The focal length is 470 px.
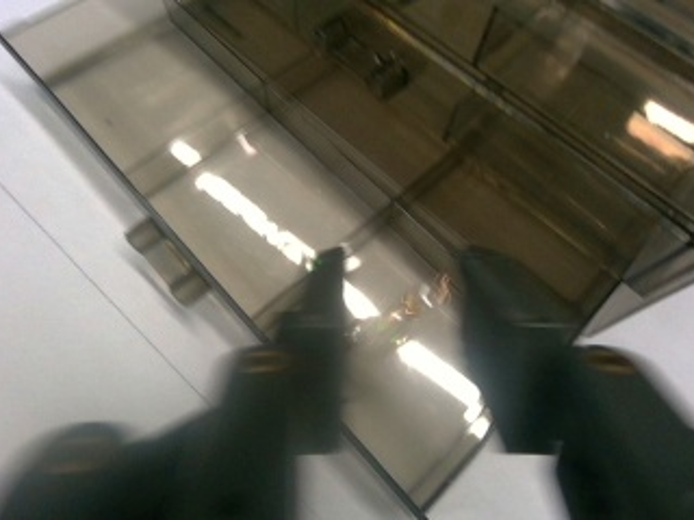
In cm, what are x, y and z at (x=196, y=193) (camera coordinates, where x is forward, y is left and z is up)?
(18.7, 5.9, 2.6)

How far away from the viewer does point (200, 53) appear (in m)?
0.216

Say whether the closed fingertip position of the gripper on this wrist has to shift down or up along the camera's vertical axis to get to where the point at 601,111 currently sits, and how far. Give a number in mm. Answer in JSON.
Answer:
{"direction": "up", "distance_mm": 42}

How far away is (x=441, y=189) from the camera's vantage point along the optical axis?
19.2cm

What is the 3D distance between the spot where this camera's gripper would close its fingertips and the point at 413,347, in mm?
61

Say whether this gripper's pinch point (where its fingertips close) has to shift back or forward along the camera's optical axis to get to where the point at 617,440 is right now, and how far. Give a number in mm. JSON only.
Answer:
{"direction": "back", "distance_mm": 57}

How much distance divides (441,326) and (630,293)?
0.202 feet

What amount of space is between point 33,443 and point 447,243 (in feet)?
0.508

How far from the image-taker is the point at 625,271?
13.6 cm

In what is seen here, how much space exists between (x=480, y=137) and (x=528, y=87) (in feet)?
0.084

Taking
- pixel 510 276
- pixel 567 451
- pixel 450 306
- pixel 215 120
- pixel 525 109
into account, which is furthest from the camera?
pixel 215 120

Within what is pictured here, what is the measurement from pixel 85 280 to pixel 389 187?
0.118m

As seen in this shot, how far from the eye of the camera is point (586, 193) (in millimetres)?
131

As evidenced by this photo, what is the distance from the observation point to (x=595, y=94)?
110mm

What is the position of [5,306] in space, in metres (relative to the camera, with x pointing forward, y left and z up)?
(0.166, 0.118, -0.016)

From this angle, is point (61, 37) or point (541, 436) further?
point (61, 37)

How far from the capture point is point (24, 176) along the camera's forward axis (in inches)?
7.36

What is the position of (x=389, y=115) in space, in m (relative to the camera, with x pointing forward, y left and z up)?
(0.206, -0.019, 0.063)

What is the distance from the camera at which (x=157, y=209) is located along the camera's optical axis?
18.4 centimetres

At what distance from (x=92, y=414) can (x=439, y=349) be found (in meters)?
0.117

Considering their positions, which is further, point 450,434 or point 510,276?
point 450,434

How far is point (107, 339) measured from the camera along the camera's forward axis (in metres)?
0.163

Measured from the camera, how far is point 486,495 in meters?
0.149

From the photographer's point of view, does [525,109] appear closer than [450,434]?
Yes

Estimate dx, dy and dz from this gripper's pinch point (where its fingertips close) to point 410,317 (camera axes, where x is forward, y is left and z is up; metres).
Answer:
(0.059, -0.010, -0.015)

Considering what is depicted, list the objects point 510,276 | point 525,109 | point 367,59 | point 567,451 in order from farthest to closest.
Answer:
point 367,59
point 525,109
point 510,276
point 567,451

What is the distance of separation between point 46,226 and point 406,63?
14.3 centimetres
